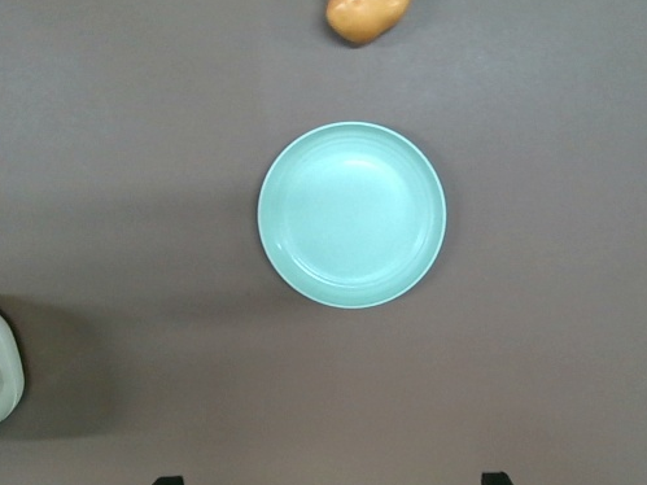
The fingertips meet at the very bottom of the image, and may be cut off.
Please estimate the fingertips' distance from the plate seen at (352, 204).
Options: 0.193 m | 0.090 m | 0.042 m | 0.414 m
0.414 m
